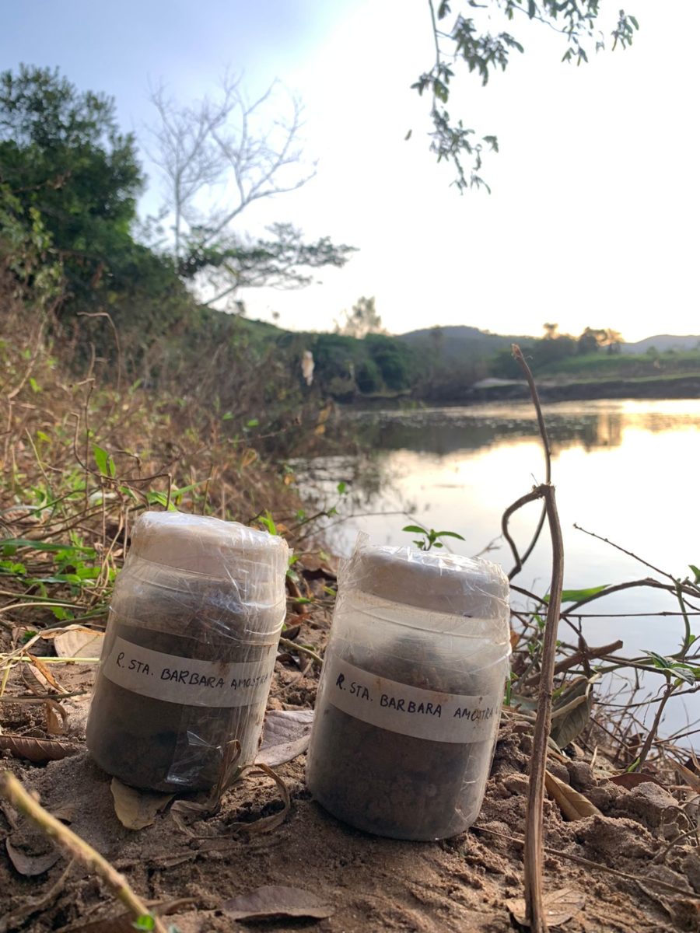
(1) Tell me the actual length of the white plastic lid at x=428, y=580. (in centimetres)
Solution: Approximately 8.0 cm.
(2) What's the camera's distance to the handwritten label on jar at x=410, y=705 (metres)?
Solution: Looks like 0.420 m.
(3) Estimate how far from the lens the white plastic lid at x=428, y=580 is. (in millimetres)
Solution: Its depth is about 423 mm.
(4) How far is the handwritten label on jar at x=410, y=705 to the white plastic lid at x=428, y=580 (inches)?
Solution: It's about 2.3 in.
